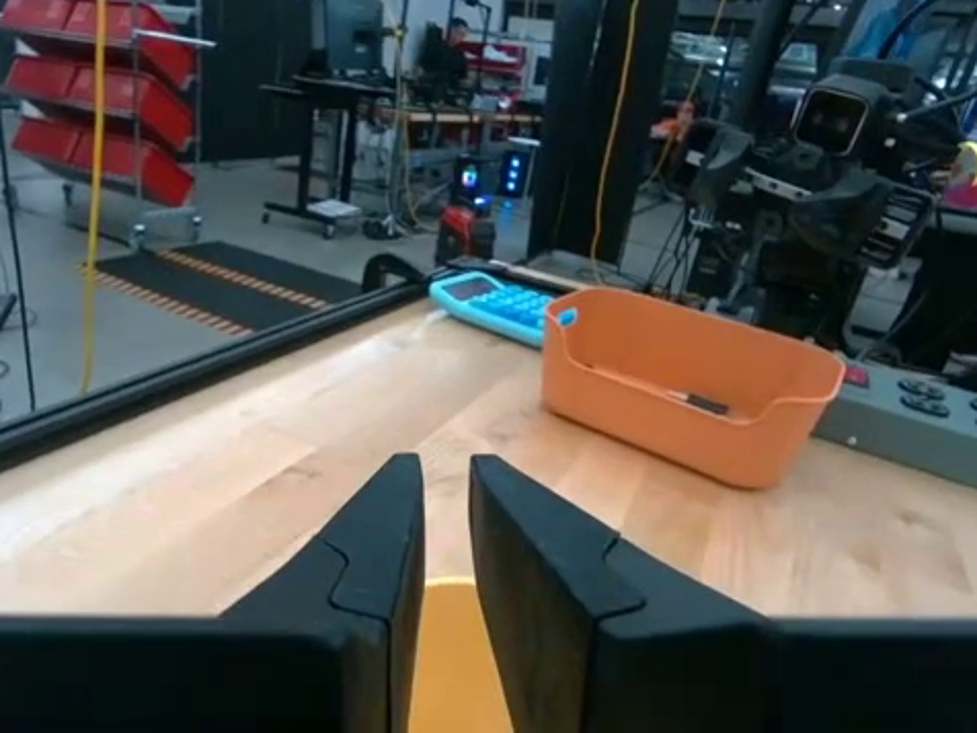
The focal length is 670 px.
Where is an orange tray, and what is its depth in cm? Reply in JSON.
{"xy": [641, 354], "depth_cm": 56.8}
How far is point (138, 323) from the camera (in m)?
2.68
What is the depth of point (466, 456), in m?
0.45
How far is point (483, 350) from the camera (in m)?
0.64
